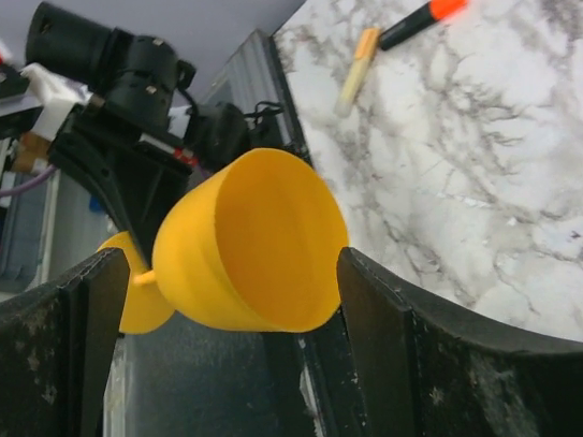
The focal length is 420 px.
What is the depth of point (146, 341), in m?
0.779
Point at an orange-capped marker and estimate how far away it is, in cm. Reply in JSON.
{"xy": [450, 1], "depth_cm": 45.9}
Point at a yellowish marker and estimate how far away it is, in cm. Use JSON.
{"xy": [366, 47], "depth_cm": 53.5}
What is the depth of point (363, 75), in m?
0.543
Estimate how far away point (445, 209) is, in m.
0.414
